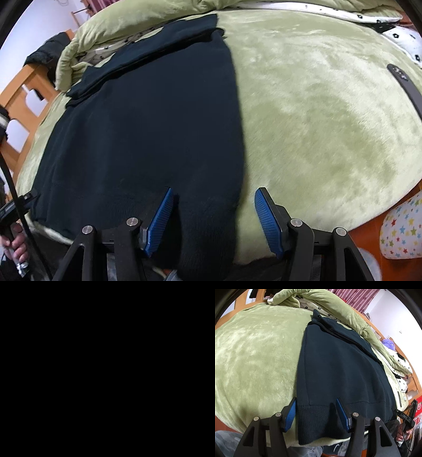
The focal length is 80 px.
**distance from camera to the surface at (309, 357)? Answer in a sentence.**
That's 0.154m.

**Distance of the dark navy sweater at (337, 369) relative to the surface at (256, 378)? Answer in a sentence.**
It's about 0.159m.

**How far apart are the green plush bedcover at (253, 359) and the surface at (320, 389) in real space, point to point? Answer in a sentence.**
I'd say 0.128m.

